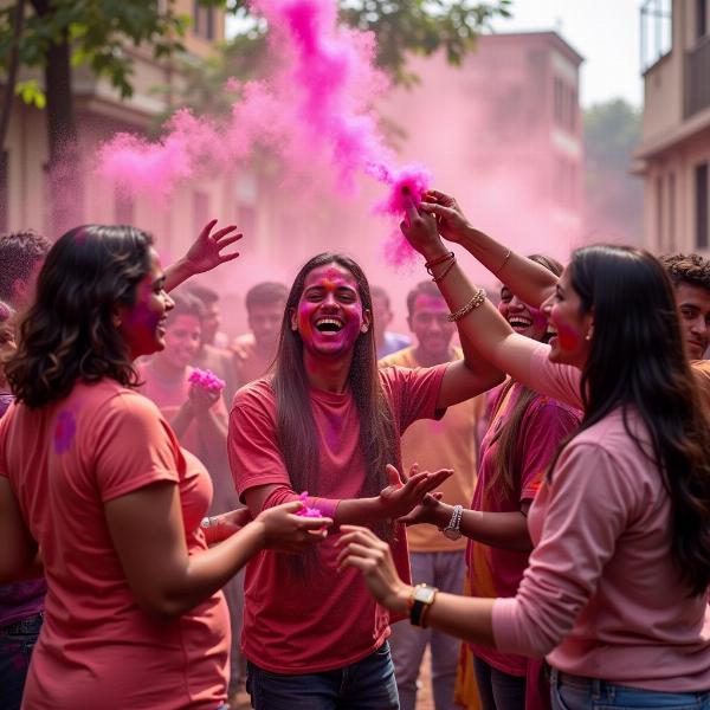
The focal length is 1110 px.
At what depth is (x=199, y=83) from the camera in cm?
1783

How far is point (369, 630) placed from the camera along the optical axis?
3775 mm

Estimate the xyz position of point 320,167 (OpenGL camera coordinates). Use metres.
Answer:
(-0.18, 0.99, -5.86)

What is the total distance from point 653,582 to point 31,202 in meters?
16.1

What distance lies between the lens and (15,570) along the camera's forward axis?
313 cm

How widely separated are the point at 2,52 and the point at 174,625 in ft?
28.3

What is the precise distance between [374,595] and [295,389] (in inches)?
45.9

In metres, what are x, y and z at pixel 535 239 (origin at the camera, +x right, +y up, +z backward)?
(6.59, 4.21, -40.69)

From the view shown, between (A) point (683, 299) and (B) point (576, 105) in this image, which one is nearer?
(A) point (683, 299)

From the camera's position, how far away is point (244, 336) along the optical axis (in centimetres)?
855

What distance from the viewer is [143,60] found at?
20.5 metres

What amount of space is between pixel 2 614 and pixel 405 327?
15302 mm

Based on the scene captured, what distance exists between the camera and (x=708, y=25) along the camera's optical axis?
2295 centimetres

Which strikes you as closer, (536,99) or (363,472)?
(363,472)

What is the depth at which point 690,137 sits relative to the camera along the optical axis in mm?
23969

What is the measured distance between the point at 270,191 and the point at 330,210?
534 cm

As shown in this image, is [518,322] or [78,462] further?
[518,322]

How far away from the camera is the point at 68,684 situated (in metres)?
2.83

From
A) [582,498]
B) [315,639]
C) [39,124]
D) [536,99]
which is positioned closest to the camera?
[582,498]

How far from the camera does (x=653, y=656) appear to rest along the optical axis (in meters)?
2.80

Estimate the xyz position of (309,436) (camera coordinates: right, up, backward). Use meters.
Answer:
(-0.16, -0.28, -3.82)

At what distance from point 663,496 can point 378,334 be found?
225 inches

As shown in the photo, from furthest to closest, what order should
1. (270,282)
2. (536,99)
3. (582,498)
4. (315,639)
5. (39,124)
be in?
1. (536,99)
2. (39,124)
3. (270,282)
4. (315,639)
5. (582,498)
